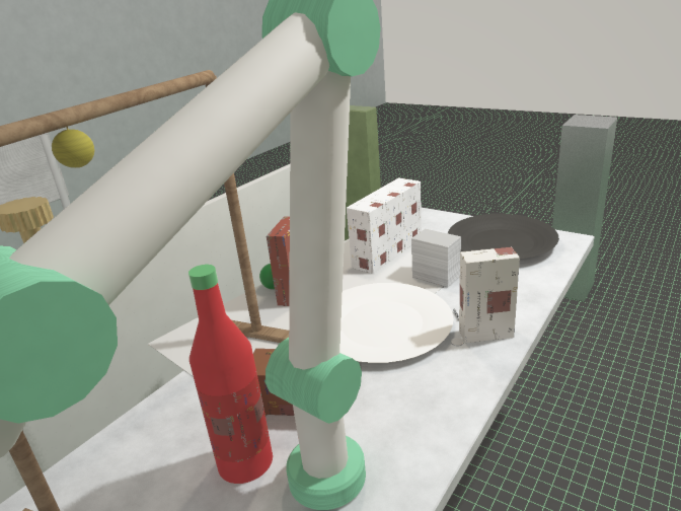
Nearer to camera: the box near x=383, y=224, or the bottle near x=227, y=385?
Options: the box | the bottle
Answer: the bottle
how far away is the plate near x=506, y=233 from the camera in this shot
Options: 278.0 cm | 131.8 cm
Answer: 131.8 cm
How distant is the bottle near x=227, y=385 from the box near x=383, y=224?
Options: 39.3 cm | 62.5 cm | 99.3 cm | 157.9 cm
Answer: 62.5 cm
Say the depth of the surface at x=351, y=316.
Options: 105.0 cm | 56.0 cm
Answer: 105.0 cm
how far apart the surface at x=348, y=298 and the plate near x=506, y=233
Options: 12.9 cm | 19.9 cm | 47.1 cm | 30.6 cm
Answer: 47.1 cm
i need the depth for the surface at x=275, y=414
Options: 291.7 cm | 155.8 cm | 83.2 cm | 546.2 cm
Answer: 83.2 cm
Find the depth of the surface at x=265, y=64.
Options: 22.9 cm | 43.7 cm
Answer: 43.7 cm
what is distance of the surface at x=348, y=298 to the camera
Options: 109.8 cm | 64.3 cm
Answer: 109.8 cm
